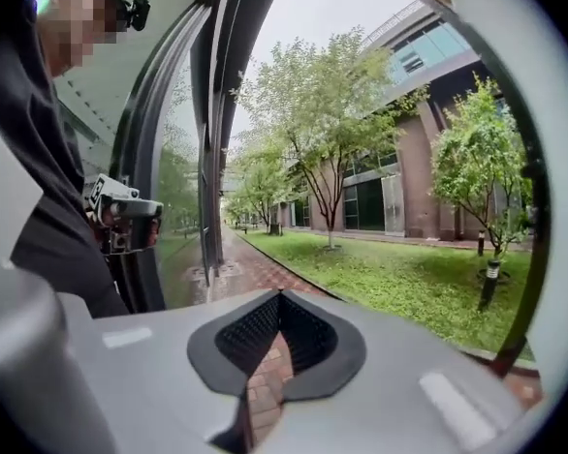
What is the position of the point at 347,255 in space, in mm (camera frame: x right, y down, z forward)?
(1680, 755, 3690)

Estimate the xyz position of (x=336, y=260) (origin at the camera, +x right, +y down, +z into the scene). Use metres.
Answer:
(1.255, 0.814, 3.347)

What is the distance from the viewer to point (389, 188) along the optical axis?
5588 mm

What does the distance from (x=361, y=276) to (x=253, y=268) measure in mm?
2299

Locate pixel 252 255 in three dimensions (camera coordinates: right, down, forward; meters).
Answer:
(-1.018, 0.918, 4.648)

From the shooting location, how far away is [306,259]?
363.8cm

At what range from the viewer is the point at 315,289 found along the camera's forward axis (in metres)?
2.170

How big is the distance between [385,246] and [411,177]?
3316 millimetres

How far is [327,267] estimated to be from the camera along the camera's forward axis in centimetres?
300.6

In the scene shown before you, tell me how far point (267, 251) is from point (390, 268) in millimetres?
3641

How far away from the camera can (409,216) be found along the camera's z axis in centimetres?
487.8

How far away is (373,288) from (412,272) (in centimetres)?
99.5

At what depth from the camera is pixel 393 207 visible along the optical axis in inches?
217.58

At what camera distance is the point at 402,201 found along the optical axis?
16.753ft

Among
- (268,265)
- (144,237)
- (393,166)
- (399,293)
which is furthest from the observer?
(393,166)

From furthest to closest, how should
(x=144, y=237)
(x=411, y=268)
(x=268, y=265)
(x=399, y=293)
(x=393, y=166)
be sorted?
1. (x=393, y=166)
2. (x=268, y=265)
3. (x=411, y=268)
4. (x=399, y=293)
5. (x=144, y=237)

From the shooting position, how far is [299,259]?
12.229ft

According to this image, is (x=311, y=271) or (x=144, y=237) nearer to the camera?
(x=144, y=237)

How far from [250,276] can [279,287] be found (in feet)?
2.709

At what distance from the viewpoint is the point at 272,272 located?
306.3 cm

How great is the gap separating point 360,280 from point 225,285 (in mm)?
2356

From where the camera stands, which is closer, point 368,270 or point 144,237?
point 144,237

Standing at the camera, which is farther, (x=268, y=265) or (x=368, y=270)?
(x=268, y=265)
